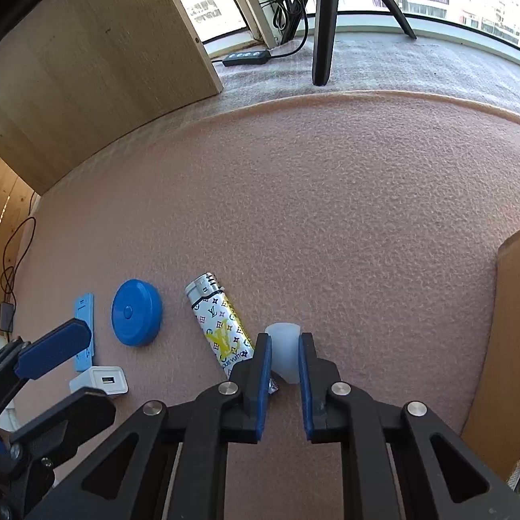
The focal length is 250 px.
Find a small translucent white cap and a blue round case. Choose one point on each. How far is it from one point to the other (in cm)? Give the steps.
Small translucent white cap: at (283, 352), depth ≈ 11.7 cm
Blue round case: at (137, 312), depth ≈ 15.1 cm
Difference in the image plane ≈ 10.4 cm
Depth difference = 15.1 - 11.7 = 3.4 cm
Straight-line distance = √(difference in the image plane² + depth difference²) = √(10.4² + 3.4²) = 10.9 cm
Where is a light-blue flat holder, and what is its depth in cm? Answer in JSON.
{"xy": [84, 309], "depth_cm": 18.5}
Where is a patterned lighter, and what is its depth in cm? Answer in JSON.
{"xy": [221, 324], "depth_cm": 13.4}
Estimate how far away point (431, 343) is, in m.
0.112
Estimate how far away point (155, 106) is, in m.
0.219
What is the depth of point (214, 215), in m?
0.166
